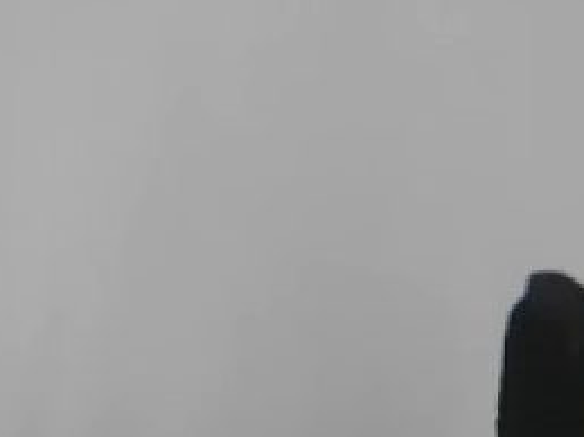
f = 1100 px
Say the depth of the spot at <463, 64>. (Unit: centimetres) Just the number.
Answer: 43.7
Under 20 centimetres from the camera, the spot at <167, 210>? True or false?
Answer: False.
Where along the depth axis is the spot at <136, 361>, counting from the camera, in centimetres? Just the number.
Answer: 36.4
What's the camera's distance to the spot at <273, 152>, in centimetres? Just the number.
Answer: 40.9
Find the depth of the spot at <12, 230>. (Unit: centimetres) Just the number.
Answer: 38.4
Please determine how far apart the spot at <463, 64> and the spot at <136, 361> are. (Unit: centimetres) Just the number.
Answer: 17.5
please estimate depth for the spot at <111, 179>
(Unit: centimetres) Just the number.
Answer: 39.7
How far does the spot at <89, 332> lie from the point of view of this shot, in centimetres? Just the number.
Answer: 36.7
